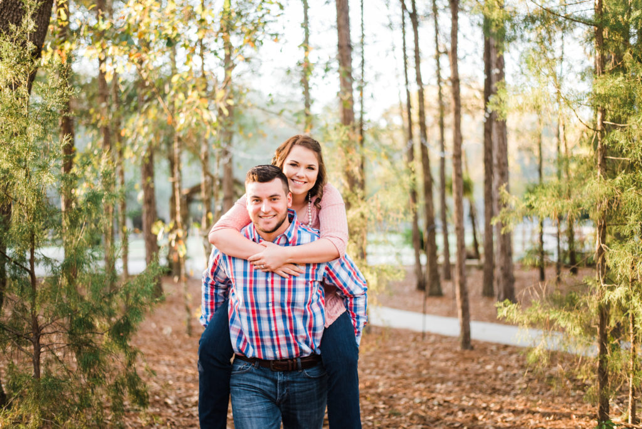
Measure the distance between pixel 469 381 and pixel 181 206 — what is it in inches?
408

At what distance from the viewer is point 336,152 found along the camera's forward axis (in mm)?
7336

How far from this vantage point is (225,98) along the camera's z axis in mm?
7859

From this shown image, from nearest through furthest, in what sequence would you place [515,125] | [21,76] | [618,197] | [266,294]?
1. [266,294]
2. [21,76]
3. [618,197]
4. [515,125]

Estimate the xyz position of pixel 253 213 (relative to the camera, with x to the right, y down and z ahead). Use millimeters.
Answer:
(-330, -5, 2543)

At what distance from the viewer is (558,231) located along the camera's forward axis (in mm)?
5797

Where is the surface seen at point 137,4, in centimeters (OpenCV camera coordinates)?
(-167, -192, 474)

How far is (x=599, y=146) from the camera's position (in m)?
4.25

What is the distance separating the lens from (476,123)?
22.2 meters

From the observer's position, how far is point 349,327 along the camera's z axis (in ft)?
8.61

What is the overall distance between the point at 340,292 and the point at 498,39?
10.8 ft

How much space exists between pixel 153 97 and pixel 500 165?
7381 millimetres

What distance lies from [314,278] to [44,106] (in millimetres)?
2182

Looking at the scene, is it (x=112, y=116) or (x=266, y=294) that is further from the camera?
(x=112, y=116)

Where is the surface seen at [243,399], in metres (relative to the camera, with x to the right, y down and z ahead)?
(-0.37, 0.89, 2.50)

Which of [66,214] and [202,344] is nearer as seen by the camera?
[202,344]

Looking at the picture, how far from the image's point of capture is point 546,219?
19.4 ft

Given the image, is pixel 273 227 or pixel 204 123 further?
pixel 204 123

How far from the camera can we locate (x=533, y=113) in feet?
15.8

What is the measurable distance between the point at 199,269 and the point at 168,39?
68.1 ft

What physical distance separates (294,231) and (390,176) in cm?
622

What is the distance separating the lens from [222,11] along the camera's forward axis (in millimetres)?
5094

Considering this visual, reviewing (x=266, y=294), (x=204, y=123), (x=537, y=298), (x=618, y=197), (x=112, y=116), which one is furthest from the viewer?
(x=112, y=116)
